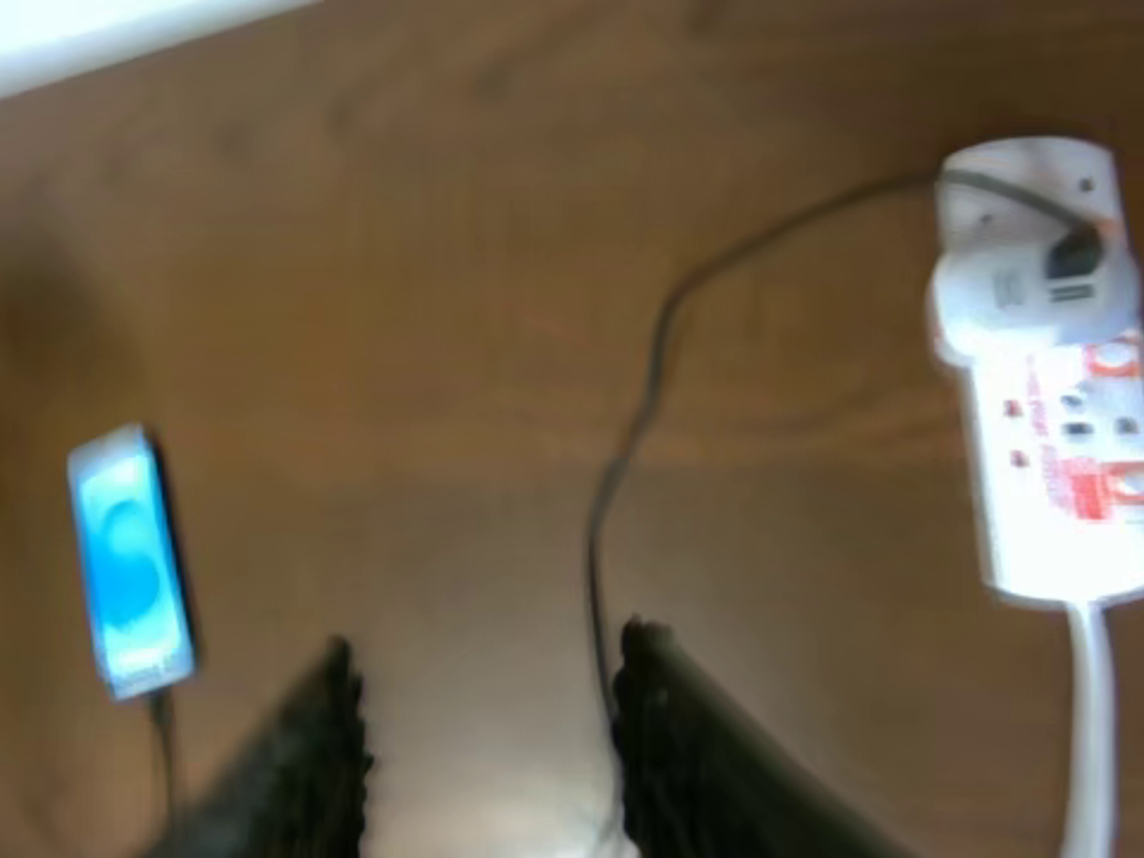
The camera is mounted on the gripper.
the phone len (m) ... 0.182
